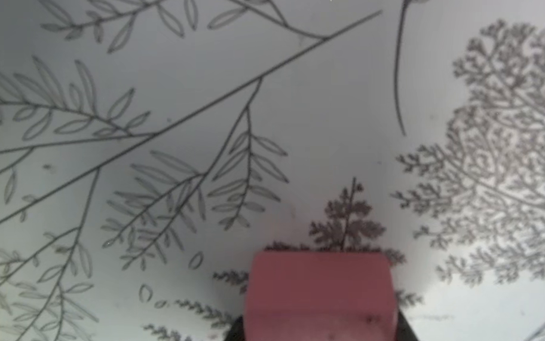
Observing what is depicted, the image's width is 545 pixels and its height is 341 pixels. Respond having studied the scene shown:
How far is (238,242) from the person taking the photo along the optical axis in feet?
0.312

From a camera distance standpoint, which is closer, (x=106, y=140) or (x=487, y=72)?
(x=487, y=72)

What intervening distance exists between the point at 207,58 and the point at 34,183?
5.0cm

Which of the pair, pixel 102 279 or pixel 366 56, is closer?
pixel 366 56

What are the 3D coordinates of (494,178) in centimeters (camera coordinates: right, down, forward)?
(4.5, 0.1, 7.7)

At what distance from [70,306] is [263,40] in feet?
0.272

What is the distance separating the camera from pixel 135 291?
4.23 inches

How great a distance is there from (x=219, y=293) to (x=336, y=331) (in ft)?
0.104

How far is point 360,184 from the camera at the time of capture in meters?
0.083

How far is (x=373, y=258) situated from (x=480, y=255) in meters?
0.023

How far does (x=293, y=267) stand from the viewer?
9.0 cm

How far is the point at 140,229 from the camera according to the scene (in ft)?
0.321

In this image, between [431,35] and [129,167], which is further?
[129,167]

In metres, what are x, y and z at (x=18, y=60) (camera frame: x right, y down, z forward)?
(-0.049, -0.020, 0.081)

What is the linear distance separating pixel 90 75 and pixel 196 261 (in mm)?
45

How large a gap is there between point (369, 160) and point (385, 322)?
0.097ft

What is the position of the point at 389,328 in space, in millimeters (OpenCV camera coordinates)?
(24, 28, 83)

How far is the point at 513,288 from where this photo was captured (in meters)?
0.090

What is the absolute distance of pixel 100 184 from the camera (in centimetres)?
9.3

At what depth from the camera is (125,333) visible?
0.115 meters

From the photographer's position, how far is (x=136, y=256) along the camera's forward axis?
102mm
